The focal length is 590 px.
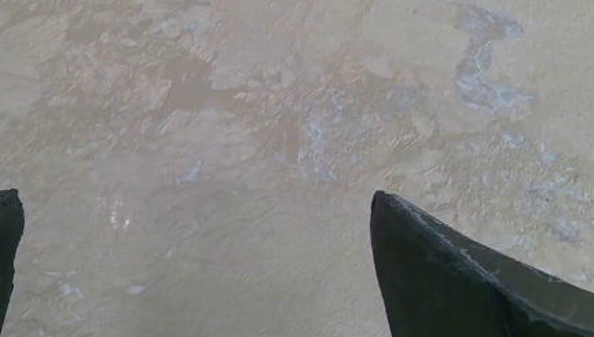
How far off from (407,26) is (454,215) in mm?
93

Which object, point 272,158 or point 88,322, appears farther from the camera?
point 272,158

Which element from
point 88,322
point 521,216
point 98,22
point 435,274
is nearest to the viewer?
point 435,274

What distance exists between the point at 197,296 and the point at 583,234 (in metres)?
0.152

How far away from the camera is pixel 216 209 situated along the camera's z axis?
24.1cm

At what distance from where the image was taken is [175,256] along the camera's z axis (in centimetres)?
23.2

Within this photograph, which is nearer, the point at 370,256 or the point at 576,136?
the point at 370,256

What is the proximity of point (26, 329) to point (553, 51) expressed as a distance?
0.834ft

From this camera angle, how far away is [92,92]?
25.9cm

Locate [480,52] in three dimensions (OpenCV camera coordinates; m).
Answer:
(0.083, -0.053, 0.278)

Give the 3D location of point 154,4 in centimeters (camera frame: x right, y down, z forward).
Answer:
(-7.0, -8.0, 28.0)

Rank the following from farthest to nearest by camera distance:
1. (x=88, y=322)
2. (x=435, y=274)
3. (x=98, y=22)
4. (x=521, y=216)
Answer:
1. (x=98, y=22)
2. (x=521, y=216)
3. (x=88, y=322)
4. (x=435, y=274)

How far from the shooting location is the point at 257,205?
24.3cm

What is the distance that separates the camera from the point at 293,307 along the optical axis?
0.749 feet

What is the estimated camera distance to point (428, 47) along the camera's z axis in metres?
0.278

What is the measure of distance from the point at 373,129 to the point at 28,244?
15.1 cm

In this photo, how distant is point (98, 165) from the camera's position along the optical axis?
24.5 cm

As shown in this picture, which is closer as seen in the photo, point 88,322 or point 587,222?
point 88,322

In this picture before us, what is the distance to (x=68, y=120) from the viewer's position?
25.2 cm

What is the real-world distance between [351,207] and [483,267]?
0.143 meters

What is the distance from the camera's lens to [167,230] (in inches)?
9.30

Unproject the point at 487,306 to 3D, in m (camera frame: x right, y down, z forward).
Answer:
(0.027, 0.020, 0.091)

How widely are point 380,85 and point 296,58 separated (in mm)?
40
